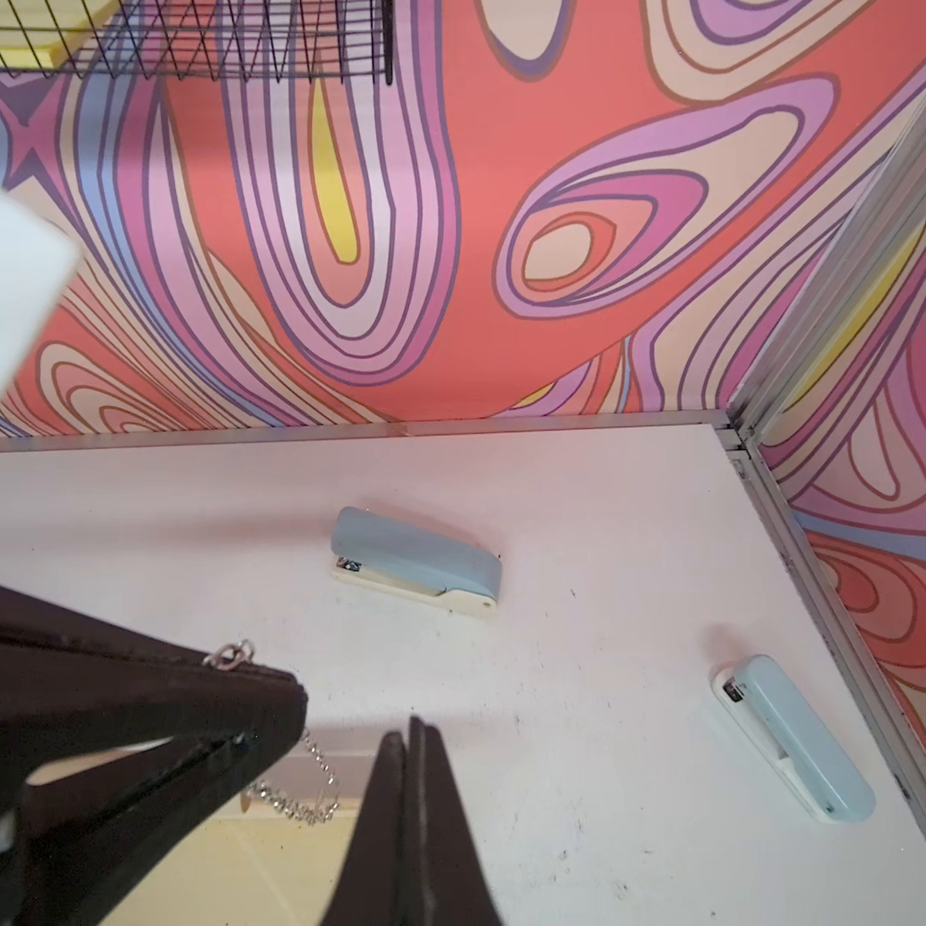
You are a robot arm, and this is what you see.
The blue-grey stapler located at (396,557) measures 62 mm across.
From one end to the other, the blue-grey stapler located at (396,557) is roughly 143 mm.
The distance from the camera to the blue-grey stapler located at (396,557) is 427 mm.
